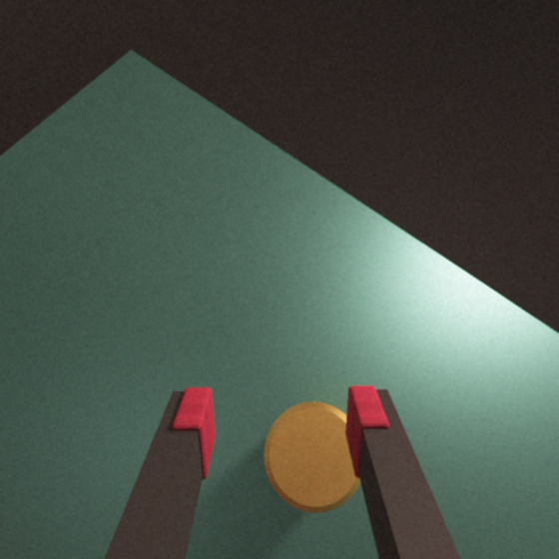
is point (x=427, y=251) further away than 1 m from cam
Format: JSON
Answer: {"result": false}
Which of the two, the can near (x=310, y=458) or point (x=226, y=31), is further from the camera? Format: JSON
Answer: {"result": "point (x=226, y=31)"}
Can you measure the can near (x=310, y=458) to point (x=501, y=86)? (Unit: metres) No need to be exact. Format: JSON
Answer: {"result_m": 1.8}
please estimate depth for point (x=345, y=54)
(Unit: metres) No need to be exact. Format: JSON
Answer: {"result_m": 1.7}
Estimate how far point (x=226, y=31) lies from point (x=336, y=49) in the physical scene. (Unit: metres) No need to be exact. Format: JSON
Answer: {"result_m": 0.5}
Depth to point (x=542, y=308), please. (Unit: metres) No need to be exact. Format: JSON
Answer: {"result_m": 1.2}
